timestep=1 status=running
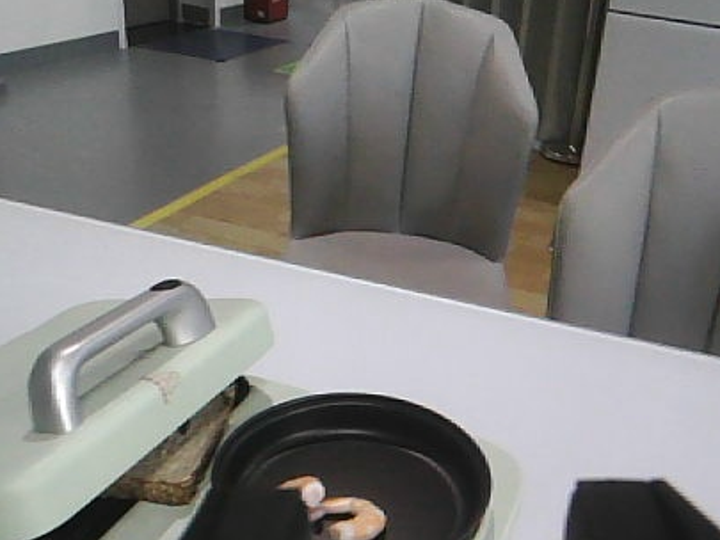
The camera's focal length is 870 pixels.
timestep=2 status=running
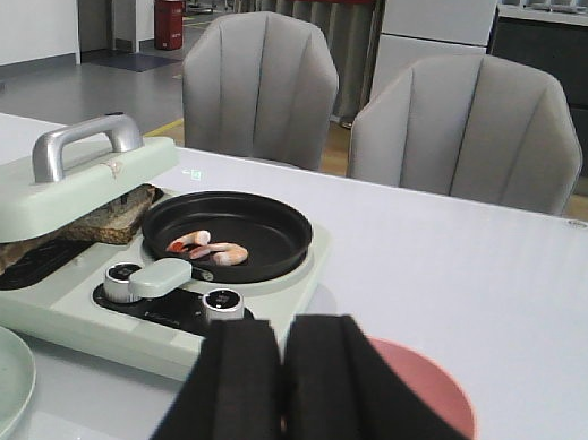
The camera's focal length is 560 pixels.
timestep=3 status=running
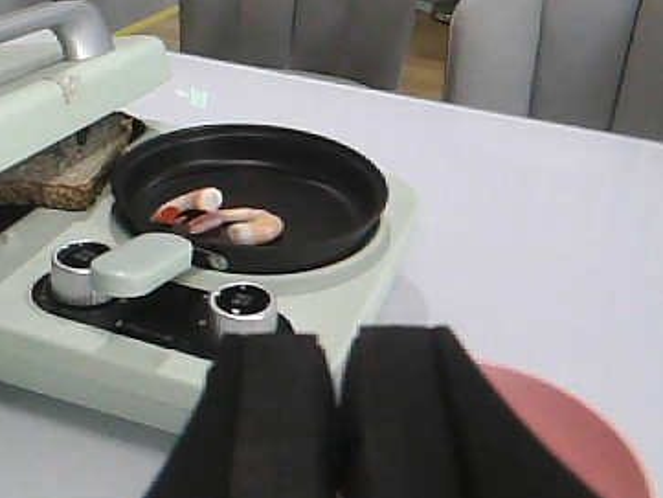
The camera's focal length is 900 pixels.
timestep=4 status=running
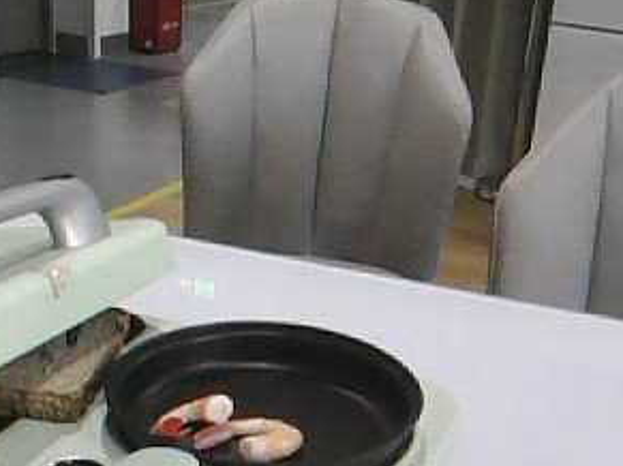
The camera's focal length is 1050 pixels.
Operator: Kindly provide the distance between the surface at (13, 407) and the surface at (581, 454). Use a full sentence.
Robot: Going straight from the surface at (13, 407) to the surface at (581, 454) covers 352 millimetres.
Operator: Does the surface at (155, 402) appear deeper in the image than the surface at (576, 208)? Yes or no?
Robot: no
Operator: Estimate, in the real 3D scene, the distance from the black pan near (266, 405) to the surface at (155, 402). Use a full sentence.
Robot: Between the black pan near (266, 405) and the surface at (155, 402), the distance is 60 millimetres.
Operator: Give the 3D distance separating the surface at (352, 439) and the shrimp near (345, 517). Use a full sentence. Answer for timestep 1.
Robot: Measured point to point, the surface at (352, 439) and the shrimp near (345, 517) are 81 millimetres apart.
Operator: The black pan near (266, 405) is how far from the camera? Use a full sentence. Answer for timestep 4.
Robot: From where the picture was taken, the black pan near (266, 405) is about 572 millimetres away.
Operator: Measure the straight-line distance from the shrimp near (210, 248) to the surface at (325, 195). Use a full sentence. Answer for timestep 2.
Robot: The direct distance between the shrimp near (210, 248) and the surface at (325, 195) works out to 351 millimetres.
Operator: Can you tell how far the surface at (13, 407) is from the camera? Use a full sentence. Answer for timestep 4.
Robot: The surface at (13, 407) lies at roughly 529 millimetres from the camera.
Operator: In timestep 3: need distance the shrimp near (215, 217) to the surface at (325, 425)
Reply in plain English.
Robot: Straight-line distance, the shrimp near (215, 217) to the surface at (325, 425): 432 millimetres.
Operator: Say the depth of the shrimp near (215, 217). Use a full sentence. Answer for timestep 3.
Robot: Seen from the camera, the shrimp near (215, 217) lies at a depth of 524 millimetres.
